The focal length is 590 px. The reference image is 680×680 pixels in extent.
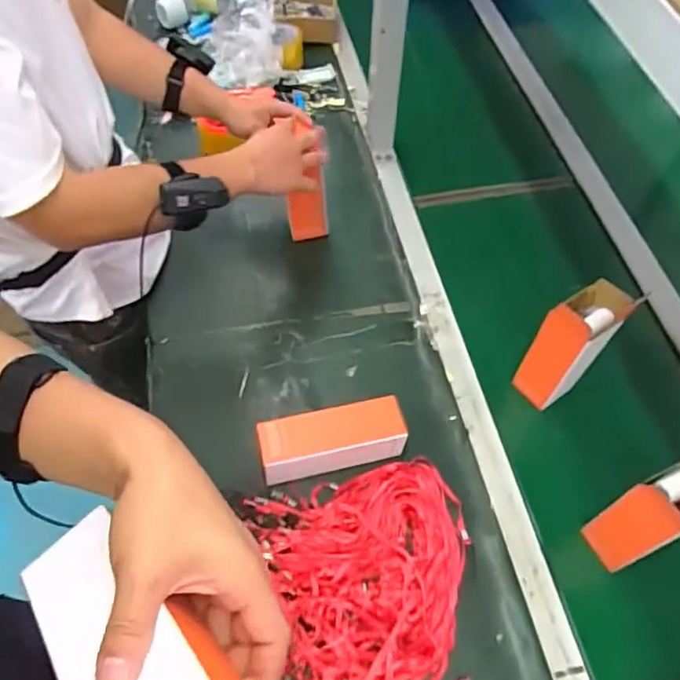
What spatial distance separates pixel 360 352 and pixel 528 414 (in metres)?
0.275

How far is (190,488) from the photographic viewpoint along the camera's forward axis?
0.341 m

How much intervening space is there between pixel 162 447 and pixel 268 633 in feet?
0.403

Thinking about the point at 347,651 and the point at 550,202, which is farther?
the point at 550,202

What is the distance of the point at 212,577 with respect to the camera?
32.4 centimetres

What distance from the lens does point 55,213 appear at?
0.617 meters

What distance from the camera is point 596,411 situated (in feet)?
2.812

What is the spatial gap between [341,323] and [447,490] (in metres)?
0.294

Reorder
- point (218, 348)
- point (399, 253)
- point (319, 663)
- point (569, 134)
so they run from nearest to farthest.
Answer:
point (319, 663), point (218, 348), point (399, 253), point (569, 134)

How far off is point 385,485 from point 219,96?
24.04 inches

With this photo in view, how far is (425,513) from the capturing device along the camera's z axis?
2.322ft

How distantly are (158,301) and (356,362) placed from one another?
0.300 metres

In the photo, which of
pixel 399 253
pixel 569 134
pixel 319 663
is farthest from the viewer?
pixel 569 134

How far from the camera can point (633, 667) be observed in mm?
761

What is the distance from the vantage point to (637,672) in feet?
2.483

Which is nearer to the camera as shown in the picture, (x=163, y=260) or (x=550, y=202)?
(x=163, y=260)

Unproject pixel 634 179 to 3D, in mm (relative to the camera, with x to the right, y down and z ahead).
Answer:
(1043, -569, 2098)

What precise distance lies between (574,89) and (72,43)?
1.637 metres

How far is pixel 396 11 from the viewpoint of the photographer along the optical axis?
109.8 cm

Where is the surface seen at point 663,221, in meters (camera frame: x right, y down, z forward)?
(0.819, -0.299, 1.497)

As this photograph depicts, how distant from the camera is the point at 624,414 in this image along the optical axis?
0.838 m

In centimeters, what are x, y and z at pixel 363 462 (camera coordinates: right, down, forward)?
(3.0, 15.5, 75.3)

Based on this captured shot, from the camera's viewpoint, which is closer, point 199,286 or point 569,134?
point 199,286
